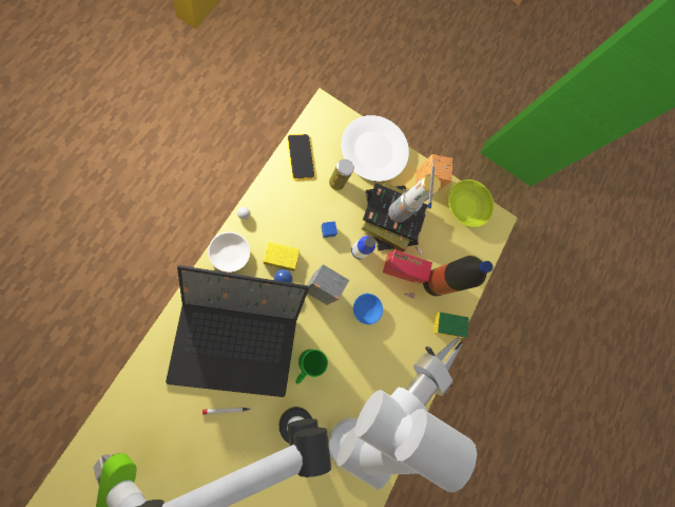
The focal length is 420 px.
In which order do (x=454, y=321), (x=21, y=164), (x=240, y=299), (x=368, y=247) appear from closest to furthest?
1. (x=240, y=299)
2. (x=368, y=247)
3. (x=454, y=321)
4. (x=21, y=164)

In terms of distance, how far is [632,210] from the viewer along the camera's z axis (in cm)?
237.5

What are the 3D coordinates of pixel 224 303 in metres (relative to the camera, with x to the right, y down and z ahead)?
(-0.316, 0.139, 1.168)

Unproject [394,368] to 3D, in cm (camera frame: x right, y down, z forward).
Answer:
(17.6, 35.0, 128.4)

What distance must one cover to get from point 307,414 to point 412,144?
1498 millimetres

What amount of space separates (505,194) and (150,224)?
1.759m

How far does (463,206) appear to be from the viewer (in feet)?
4.734

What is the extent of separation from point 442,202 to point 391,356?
0.546 m

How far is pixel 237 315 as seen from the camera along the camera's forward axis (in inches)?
47.59

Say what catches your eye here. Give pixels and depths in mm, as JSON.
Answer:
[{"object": "bowl", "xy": [367, 308], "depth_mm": 1300}, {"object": "can", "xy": [422, 191], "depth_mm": 1100}, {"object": "bottle", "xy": [363, 247], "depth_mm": 1234}, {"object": "sponge", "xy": [281, 256], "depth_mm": 1251}]

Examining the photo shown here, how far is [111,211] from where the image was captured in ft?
5.893

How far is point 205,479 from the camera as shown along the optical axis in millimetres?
1118

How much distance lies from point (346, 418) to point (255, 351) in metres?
0.325

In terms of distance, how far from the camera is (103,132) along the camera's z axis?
1.857 meters

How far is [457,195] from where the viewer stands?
144.5 cm

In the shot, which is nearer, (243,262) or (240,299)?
(240,299)

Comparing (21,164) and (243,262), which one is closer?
(243,262)

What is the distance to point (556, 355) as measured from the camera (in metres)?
2.094
